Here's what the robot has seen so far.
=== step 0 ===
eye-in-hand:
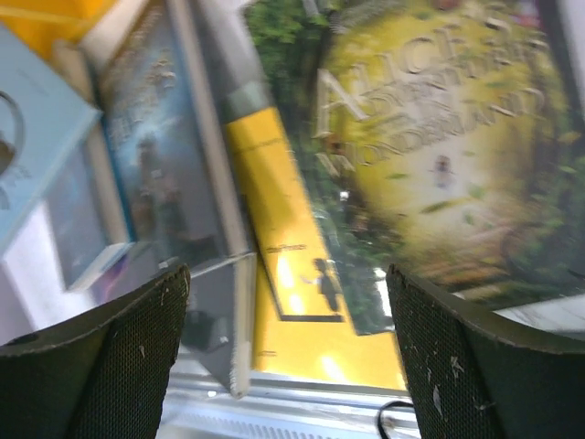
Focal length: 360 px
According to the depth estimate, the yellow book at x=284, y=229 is 262 mm from the camera.
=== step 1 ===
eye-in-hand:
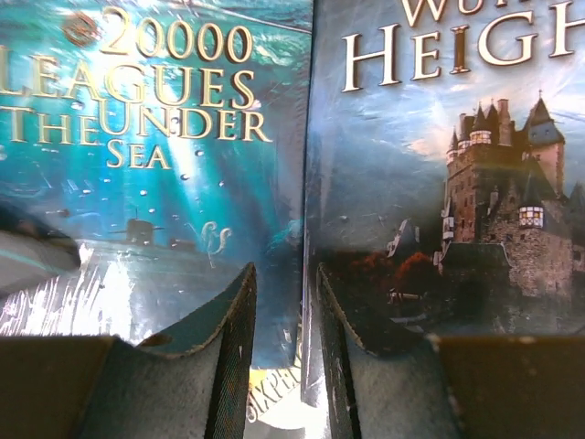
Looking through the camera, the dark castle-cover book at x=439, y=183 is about 130 mm away.
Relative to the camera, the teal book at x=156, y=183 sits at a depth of 155 mm.
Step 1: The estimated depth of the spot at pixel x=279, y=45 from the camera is 152 mm.
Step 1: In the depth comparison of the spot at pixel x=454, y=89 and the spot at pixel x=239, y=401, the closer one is the spot at pixel x=239, y=401.
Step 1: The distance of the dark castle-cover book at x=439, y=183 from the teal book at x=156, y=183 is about 115 mm.
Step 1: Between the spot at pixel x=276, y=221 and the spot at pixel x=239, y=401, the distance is 77 mm.
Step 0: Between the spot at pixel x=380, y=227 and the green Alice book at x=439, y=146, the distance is 55 mm.
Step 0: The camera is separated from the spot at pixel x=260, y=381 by 393 mm.
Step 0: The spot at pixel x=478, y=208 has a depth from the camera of 194 mm.
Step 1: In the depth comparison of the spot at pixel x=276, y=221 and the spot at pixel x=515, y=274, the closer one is the spot at pixel x=515, y=274.
